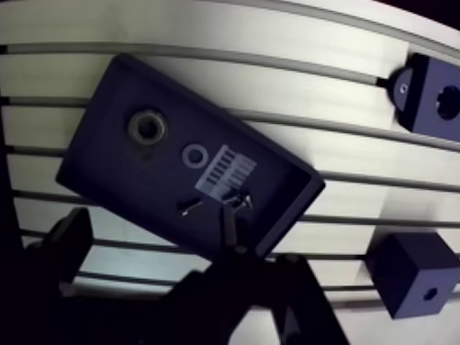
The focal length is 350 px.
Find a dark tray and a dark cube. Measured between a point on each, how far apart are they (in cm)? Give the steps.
Dark tray: at (127, 171), depth ~ 31.6 cm
Dark cube: at (416, 267), depth ~ 31.5 cm
Difference across the image ~ 30.5 cm
Depth difference = 31.6 - 31.5 = 0.1 cm
Distance = sqrt(difference across the image**2 + depth difference**2) = sqrt(30.5**2 + 0.1**2) = 30.5 cm
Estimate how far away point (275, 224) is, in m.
0.322
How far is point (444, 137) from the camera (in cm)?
29.1
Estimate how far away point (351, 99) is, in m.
0.300
